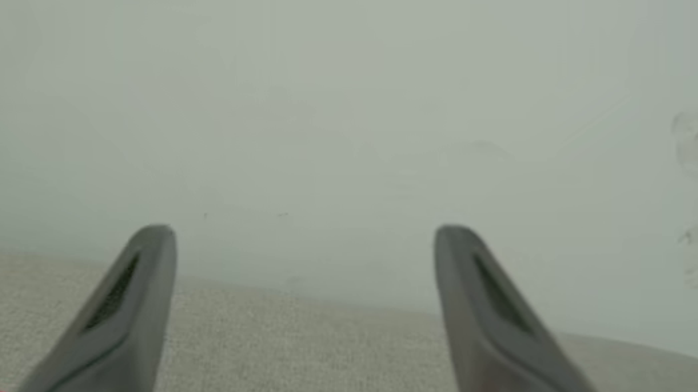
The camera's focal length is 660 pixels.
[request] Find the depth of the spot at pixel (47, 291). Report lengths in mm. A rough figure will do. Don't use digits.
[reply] three hundred seventy-six millimetres
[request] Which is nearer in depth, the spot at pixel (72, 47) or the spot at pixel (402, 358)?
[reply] the spot at pixel (402, 358)
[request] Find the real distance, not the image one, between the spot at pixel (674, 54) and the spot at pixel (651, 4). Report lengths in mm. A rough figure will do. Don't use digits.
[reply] forty-six millimetres
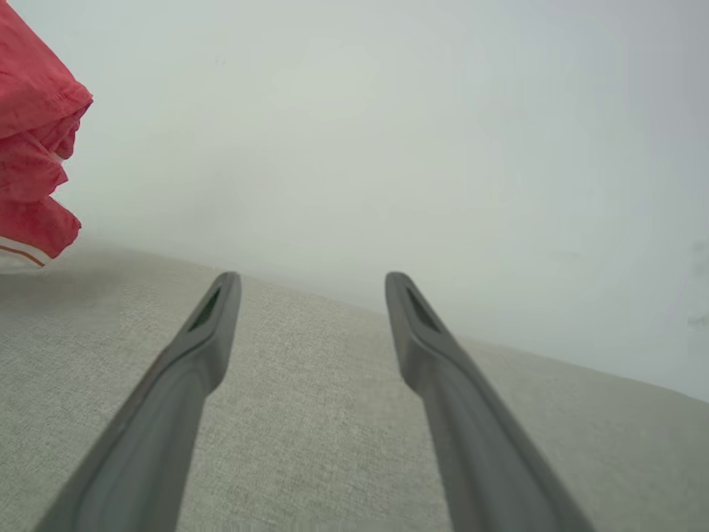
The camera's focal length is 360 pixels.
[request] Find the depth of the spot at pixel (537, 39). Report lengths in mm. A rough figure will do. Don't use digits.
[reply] four hundred fifty-two millimetres
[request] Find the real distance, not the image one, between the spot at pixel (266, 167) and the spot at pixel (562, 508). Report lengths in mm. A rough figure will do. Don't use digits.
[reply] five hundred sixty-six millimetres
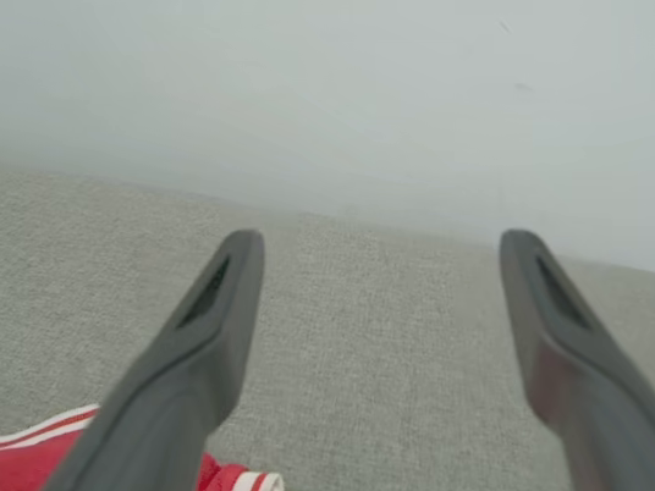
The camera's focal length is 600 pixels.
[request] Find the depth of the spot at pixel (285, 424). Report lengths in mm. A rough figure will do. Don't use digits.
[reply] two hundred seventy-six millimetres
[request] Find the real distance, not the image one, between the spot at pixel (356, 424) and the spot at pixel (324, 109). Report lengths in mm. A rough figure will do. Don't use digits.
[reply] three hundred sixty-five millimetres
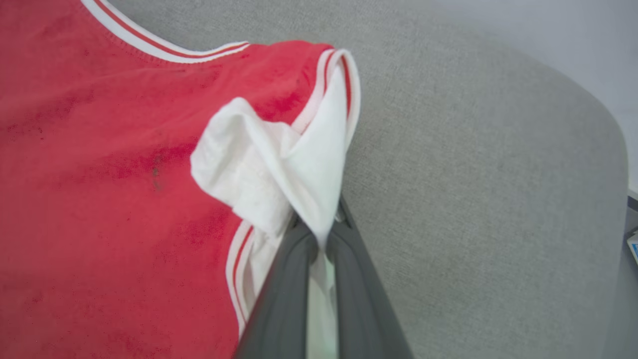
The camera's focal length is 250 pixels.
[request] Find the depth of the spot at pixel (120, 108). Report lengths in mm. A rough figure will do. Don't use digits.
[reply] one hundred ninety-three millimetres
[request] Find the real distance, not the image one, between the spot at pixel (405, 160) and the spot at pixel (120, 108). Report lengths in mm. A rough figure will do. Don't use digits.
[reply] two hundred forty-one millimetres
